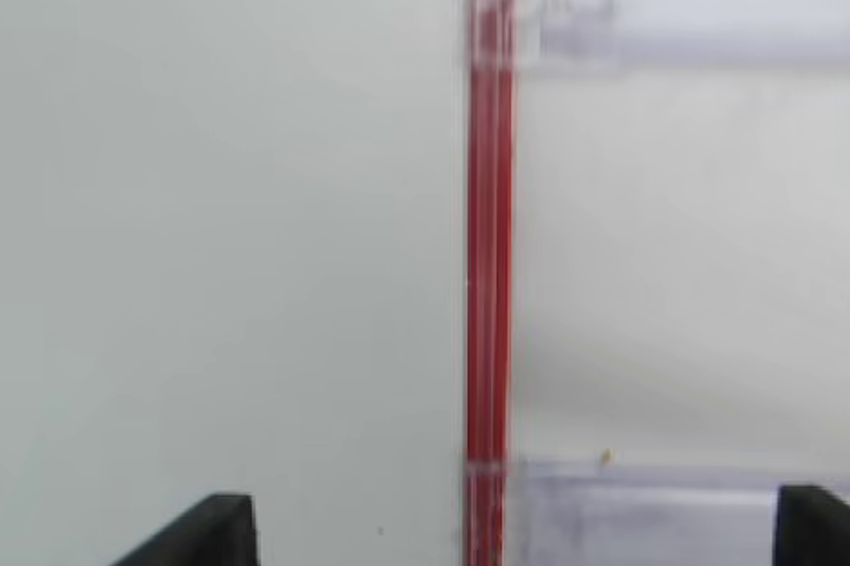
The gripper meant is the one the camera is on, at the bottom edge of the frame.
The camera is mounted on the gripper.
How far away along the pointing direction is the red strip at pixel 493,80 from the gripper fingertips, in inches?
4.5

